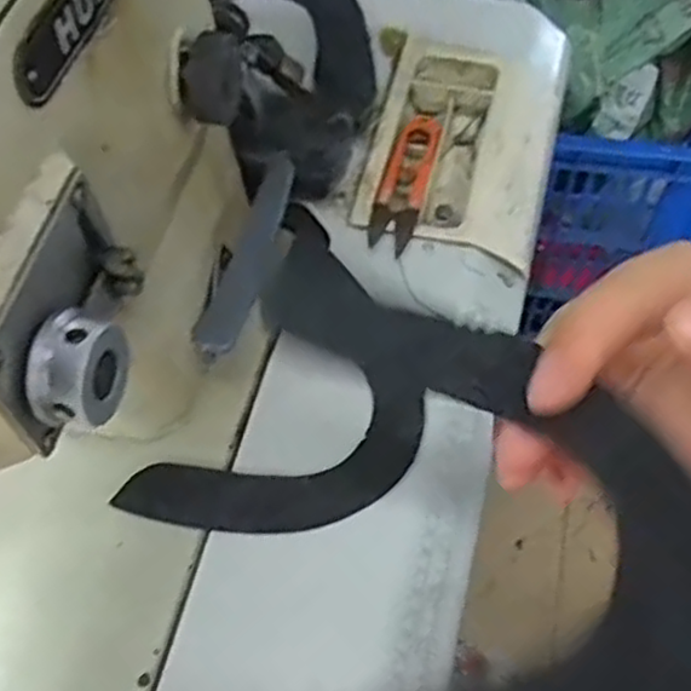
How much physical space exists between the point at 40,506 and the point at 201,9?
23.4cm

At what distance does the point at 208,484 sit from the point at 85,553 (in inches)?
2.62

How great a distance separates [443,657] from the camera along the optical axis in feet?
1.20

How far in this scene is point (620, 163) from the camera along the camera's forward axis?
0.70 meters

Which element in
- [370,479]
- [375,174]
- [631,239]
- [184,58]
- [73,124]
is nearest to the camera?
[73,124]

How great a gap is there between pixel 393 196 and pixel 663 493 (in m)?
0.33

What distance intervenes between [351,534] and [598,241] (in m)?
0.50

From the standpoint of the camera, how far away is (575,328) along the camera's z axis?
0.22 meters

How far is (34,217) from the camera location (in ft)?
0.85

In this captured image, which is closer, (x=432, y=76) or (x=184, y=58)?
(x=184, y=58)

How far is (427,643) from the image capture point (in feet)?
1.19

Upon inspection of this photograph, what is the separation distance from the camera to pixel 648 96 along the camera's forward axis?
770 mm

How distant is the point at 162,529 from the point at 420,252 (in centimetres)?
20.3

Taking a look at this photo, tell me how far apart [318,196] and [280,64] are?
0.07 meters

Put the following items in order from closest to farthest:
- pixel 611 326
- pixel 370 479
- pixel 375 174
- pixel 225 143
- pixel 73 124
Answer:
1. pixel 611 326
2. pixel 73 124
3. pixel 370 479
4. pixel 225 143
5. pixel 375 174

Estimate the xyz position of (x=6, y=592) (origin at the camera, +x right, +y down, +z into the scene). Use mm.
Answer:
(-159, 115, 371)

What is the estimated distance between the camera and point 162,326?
1.300 feet

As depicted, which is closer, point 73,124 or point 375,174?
point 73,124

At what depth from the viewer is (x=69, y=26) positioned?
26.5cm

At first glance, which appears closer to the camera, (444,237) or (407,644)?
(407,644)

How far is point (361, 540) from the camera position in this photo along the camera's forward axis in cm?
37.7

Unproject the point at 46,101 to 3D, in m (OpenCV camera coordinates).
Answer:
(-0.091, -0.073, 0.260)

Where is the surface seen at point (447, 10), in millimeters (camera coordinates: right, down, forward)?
(65, -212, 563)
